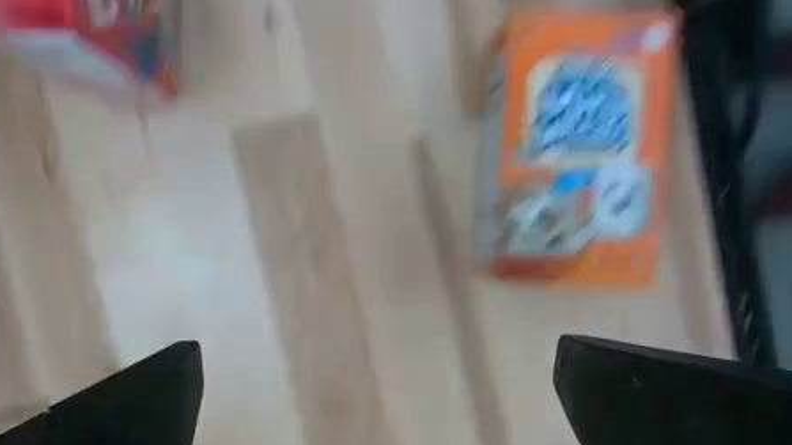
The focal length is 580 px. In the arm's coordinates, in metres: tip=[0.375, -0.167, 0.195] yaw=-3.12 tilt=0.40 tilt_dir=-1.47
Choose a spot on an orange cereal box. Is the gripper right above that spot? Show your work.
Orange cereal box: pixel (580, 80)
Going straight down, the gripper lands at: (357, 321)
Gap right in the image ≈ 0.096 m
Gap up in the image ≈ 0.106 m
Image right, in the arm's axes = (cos(yaw), sin(yaw)) = (cos(-3.12), sin(-3.12)) = (-1.000, -0.022)
Image up, in the arm's axes = (-sin(yaw), cos(yaw)) = (0.022, -1.000)
Move = gap right × image right + gap up × image up = 0.096 × (-1.000, -0.022) + 0.106 × (0.022, -1.000) = (-0.094, -0.108) m
Target = tip + move = (0.375, -0.167) + (-0.094, -0.108) = (0.281, -0.275) m
Distance to move = √((-0.094)² + (-0.108)²) = 0.143 m
Lined up (within 0.02 m)? 0.143 ≥ 0.02, so no
